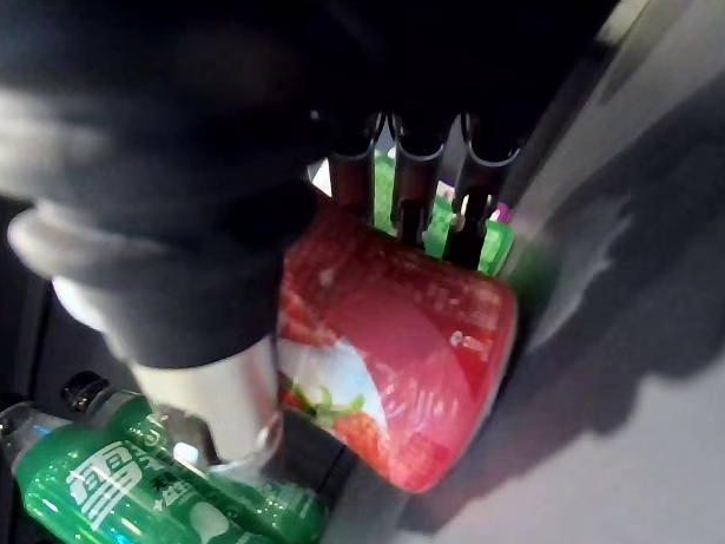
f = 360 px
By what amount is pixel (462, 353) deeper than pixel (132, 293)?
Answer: 41 mm
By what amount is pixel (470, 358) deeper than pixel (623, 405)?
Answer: 42 mm
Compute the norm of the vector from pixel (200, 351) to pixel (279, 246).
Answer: 26 mm
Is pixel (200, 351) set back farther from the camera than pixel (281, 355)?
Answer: no
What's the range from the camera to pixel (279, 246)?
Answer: 61 mm
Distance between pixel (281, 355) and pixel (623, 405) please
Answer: 80 mm
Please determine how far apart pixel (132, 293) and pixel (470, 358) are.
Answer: 78 mm
